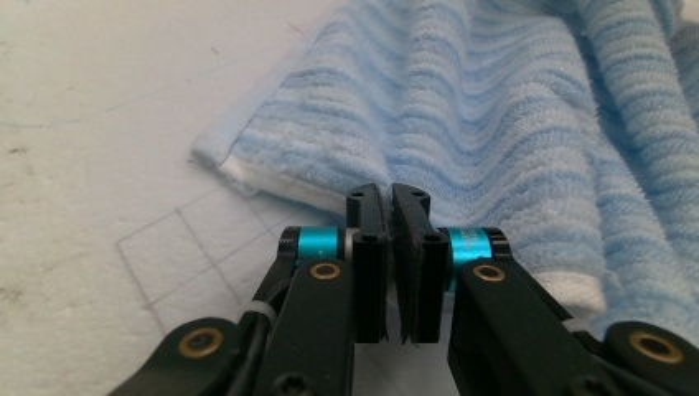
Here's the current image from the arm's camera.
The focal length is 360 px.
| the spot at [223, 28] depth from viewpoint (cm) | 17.6 |
| the spot at [53, 226] depth estimate (cm) | 11.0 |
| distance between the spot at [472, 137] and the spot at [286, 254] (cm) | 8.3 |
| estimated depth of the spot at [286, 254] (cm) | 8.0 |
| the spot at [650, 71] z-depth (cm) | 14.8 |
| closer: the spot at [75, 344] or the spot at [76, 40] | spot at [75, 344] |
